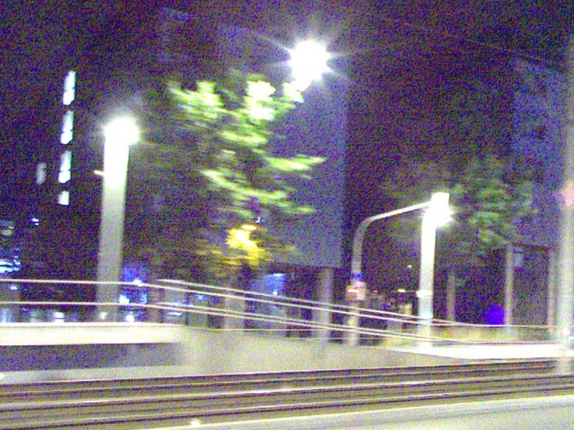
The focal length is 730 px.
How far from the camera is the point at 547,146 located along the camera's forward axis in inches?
2461

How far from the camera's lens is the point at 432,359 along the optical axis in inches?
706

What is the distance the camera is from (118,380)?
1330 centimetres

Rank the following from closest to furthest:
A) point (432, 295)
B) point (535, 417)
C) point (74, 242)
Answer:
point (535, 417) → point (74, 242) → point (432, 295)

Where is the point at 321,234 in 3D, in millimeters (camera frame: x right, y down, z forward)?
(2293, 1340, 49643)

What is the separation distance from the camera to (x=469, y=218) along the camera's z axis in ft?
122

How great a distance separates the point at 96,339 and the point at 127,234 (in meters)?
16.3

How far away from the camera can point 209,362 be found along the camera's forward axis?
52.5ft

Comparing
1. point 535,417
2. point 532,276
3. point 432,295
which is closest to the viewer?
point 535,417

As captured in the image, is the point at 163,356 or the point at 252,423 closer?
the point at 252,423

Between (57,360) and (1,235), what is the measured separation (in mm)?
42393

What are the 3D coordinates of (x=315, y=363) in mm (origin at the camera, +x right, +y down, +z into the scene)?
(623, 3164, 15934)

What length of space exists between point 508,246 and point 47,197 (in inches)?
1440

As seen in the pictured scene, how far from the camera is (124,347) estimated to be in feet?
49.1

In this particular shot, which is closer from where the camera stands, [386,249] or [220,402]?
[220,402]

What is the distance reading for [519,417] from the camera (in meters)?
8.96

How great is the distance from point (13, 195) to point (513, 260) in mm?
39632

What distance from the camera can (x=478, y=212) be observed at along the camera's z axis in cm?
3777

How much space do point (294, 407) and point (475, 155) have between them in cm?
3063

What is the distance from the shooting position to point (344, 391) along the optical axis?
11778 mm

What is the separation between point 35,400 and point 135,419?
1.65 meters

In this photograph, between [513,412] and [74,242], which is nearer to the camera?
[513,412]

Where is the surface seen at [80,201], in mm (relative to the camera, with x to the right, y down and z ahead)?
(-16126, -968, 56259)
